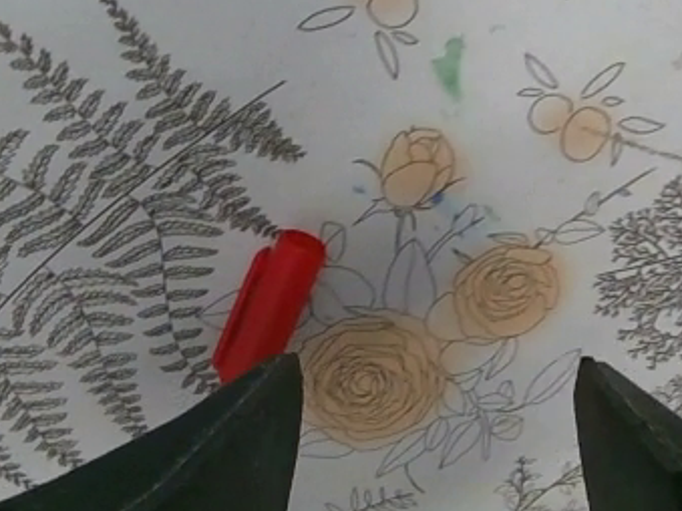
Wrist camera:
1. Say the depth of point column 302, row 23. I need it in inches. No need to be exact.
6 inches or so.
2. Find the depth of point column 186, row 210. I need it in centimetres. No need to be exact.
It's roughly 18 centimetres from the lens.
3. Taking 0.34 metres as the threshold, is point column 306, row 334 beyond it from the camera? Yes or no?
no
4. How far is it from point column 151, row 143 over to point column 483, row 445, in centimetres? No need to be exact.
Straight line: 11 centimetres.
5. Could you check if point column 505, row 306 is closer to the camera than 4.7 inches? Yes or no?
no
